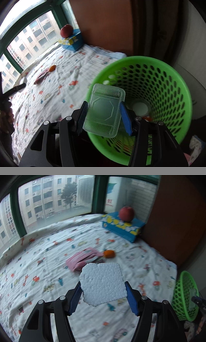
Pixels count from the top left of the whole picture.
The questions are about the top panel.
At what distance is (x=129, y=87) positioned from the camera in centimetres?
30.2

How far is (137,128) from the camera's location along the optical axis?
65 mm

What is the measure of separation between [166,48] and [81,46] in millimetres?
564

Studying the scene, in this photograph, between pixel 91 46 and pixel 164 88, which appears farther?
pixel 91 46

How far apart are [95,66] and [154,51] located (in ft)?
1.542

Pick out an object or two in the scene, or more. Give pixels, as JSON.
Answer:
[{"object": "clear plastic tray", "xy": [104, 109]}, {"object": "green mesh basket", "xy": [167, 79]}]

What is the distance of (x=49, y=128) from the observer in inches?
2.26

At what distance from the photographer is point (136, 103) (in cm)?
34.0

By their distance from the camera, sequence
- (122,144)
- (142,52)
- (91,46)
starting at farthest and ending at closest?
(91,46) > (142,52) > (122,144)

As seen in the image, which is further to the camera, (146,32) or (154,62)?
(146,32)

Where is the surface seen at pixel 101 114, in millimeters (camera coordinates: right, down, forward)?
(-4, 50, 120)

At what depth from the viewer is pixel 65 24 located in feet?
1.844

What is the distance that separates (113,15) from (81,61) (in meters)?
0.236

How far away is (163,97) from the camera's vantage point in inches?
8.82

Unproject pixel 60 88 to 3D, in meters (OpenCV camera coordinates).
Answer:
(-0.171, 0.024, 0.279)

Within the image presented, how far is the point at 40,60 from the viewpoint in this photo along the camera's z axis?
53.5 centimetres

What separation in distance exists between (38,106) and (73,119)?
0.330m

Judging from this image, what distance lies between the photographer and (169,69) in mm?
168
